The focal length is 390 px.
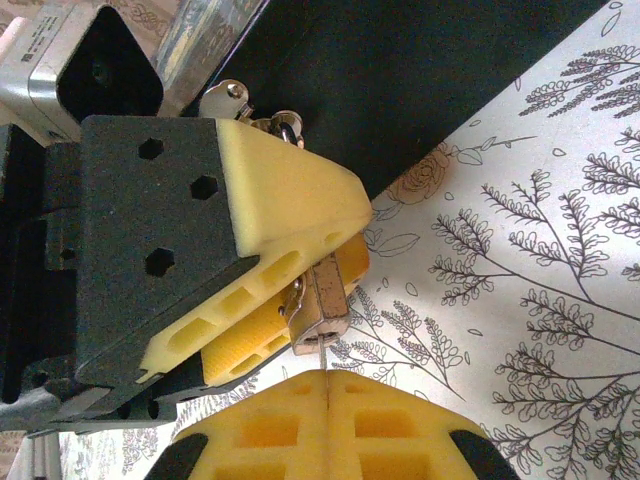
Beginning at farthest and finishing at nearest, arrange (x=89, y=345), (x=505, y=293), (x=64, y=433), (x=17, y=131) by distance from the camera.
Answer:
(x=64, y=433) > (x=505, y=293) > (x=17, y=131) > (x=89, y=345)

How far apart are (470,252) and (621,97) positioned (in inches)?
2.39

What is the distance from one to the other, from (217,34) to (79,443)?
1.367ft

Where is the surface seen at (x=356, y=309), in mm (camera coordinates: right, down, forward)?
(14, 29, 160)

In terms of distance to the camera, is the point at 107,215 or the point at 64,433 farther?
the point at 64,433

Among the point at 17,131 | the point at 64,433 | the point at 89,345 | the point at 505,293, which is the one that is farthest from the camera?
the point at 64,433

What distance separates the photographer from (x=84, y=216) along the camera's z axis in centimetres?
8.0

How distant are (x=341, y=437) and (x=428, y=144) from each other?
12.3 centimetres

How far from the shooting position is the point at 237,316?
0.295ft

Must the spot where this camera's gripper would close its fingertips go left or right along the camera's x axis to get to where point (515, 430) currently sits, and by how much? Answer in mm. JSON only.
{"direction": "right", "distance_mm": 49}

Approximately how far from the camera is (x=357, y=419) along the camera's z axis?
2.77 inches

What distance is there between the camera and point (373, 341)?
147 mm

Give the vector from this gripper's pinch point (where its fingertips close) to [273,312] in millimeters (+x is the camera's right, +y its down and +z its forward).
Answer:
(-16, -14, 23)

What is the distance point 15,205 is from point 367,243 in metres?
0.121

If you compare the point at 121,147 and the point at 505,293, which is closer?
the point at 121,147

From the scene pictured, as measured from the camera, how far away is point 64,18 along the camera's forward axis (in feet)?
0.400

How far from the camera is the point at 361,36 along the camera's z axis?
0.117 metres

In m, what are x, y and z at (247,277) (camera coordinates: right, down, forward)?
(-0.015, 0.008, 0.079)

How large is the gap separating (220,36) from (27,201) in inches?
3.29

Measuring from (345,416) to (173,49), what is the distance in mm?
212

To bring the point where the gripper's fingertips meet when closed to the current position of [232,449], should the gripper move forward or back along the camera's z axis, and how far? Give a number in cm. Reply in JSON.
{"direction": "back", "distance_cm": 3.3}

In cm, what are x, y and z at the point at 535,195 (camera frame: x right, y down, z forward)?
(6.5, -1.4, 11.9)

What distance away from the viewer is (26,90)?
11.4cm

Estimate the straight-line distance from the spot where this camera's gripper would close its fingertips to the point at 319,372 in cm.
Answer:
0.9

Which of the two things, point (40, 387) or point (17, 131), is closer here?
point (40, 387)

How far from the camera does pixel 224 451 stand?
60 millimetres

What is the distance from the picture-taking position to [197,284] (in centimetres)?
7.1
